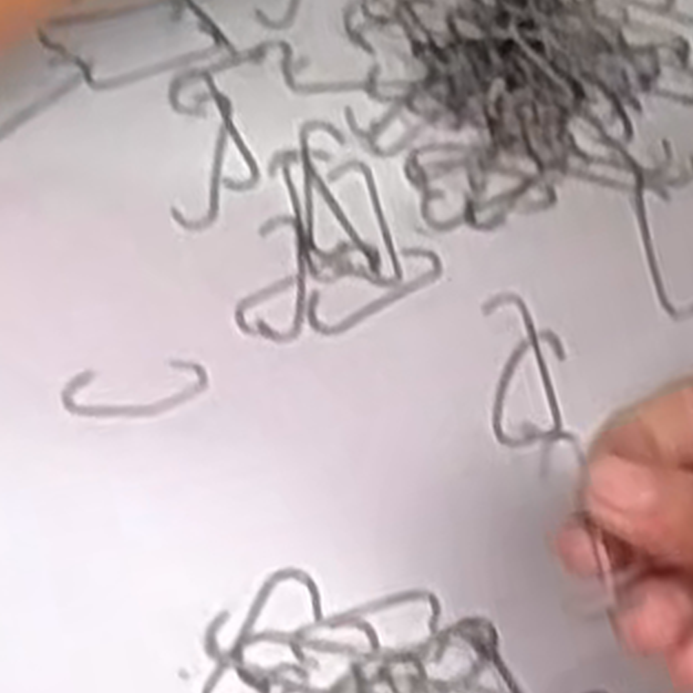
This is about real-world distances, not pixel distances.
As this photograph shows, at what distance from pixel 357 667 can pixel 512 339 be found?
4.09 inches

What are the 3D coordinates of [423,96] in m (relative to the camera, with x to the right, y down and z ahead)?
(0.021, -0.071, 0.466)

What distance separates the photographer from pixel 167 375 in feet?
1.347

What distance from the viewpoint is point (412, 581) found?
1.275 feet

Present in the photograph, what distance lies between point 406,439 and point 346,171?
86 millimetres

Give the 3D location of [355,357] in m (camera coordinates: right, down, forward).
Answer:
(0.002, 0.003, 0.422)

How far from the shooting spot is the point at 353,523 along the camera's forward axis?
39.5 cm

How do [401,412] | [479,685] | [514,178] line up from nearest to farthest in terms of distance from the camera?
[479,685] → [401,412] → [514,178]

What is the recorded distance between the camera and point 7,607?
0.370 m

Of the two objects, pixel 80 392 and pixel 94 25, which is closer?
pixel 80 392

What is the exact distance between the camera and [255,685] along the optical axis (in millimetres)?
367

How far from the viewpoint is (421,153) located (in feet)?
1.501

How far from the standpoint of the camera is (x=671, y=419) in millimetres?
346

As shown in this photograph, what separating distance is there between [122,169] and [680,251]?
15.6cm

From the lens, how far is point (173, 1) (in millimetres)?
479

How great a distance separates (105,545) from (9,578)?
0.025 m

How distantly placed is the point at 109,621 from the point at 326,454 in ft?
0.236

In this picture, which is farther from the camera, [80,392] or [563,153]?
[563,153]

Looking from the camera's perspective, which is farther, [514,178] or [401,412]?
[514,178]

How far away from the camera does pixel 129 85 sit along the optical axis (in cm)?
46.1

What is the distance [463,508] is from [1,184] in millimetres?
154

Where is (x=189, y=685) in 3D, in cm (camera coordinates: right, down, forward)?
(-3.6, 7.9, 36.5)

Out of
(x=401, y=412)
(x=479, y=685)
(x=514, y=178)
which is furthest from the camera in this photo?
(x=514, y=178)
